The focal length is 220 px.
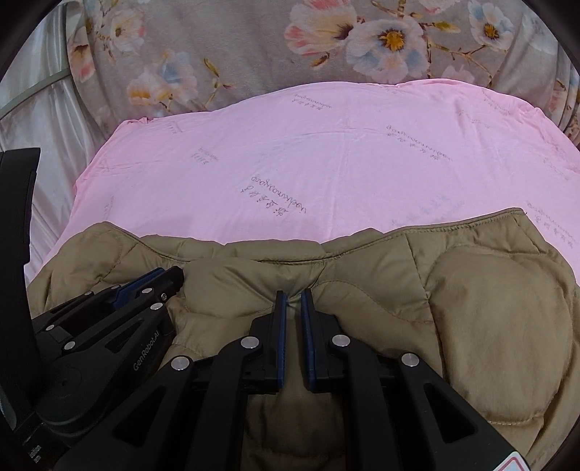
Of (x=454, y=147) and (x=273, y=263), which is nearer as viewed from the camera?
(x=273, y=263)

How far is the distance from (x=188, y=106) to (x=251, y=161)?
1.534 feet

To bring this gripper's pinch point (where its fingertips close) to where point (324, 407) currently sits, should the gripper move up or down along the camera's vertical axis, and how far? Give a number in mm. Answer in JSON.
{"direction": "down", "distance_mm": 28}

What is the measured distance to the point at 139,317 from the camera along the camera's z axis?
82 millimetres

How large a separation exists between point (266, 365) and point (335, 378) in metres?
0.02

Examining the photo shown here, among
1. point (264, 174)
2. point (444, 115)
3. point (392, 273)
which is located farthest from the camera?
point (444, 115)

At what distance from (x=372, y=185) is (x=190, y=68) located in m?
0.59

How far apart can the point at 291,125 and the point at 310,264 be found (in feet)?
1.04

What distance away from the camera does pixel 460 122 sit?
28.2cm

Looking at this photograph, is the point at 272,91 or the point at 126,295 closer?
the point at 126,295

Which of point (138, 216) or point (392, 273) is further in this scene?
point (138, 216)

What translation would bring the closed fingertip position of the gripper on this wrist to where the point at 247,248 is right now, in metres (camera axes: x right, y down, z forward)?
(-0.030, -0.034, 0.013)

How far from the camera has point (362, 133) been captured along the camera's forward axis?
0.964 ft

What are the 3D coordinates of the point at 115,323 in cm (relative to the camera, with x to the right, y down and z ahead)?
(-8.1, 3.6, 7.4)

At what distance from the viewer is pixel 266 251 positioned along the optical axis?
137mm

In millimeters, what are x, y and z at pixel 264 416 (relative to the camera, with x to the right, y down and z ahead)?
(-11, 72, 73)

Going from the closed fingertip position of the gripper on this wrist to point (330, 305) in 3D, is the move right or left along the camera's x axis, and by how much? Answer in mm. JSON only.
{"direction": "right", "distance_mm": 19}

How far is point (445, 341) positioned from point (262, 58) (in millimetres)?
632

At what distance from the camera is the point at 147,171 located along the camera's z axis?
0.37 metres

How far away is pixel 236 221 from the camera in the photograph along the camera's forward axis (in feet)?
0.72

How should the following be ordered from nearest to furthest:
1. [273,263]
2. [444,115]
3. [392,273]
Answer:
[392,273], [273,263], [444,115]

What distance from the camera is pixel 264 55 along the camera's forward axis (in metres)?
0.41

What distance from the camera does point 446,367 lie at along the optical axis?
7.2 cm

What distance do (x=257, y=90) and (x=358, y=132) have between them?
0.38m

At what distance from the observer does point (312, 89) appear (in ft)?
1.40

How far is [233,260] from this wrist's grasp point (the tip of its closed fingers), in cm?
4.5

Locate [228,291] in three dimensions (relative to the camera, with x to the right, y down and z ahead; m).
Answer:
(-0.036, 0.027, 0.122)
